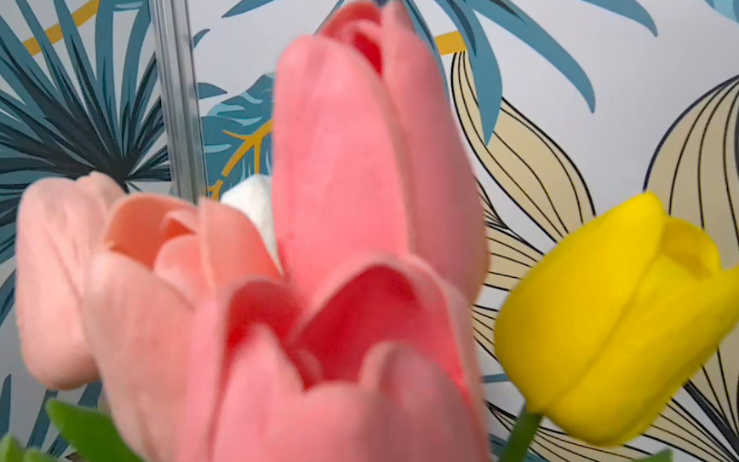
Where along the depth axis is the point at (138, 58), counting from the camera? 26.8 inches
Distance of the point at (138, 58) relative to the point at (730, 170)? 24.0 inches
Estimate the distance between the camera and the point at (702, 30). 15.1 inches
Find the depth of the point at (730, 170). 15.2 inches
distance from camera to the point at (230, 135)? 27.1 inches
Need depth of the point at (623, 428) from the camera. 4.2 inches
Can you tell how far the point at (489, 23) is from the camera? 18.4 inches
